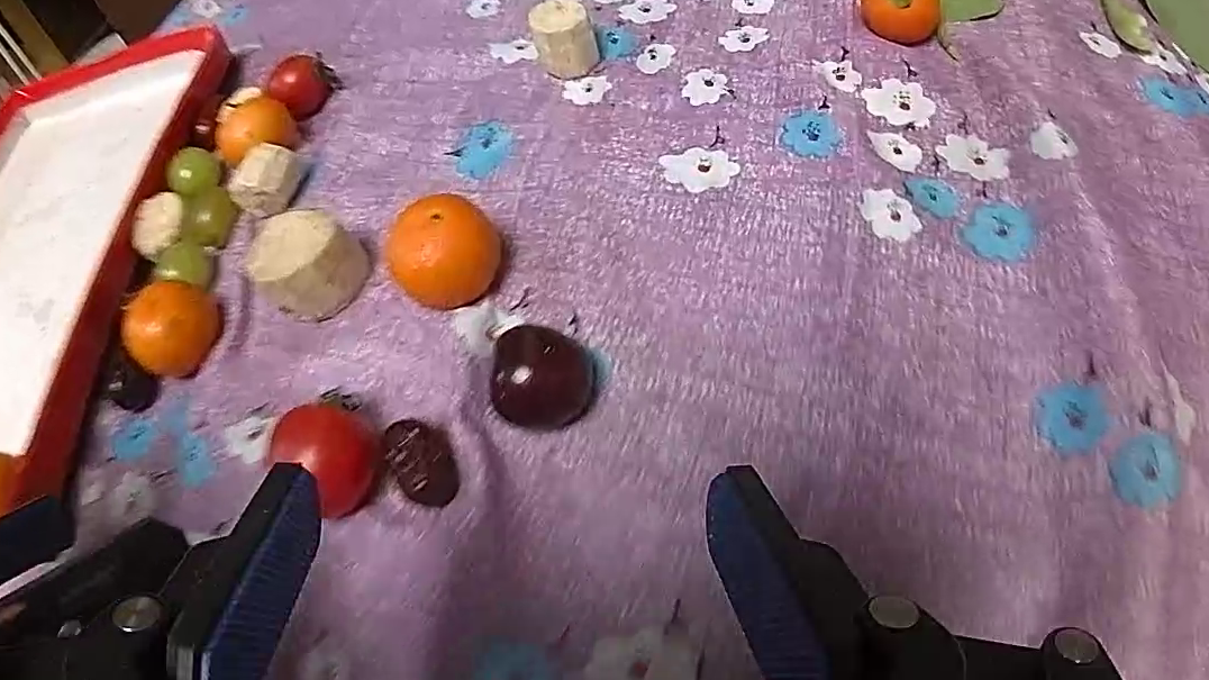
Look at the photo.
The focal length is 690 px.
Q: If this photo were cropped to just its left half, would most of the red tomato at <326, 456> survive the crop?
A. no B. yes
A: B
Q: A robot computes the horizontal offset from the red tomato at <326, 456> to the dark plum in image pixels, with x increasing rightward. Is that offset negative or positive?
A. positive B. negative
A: A
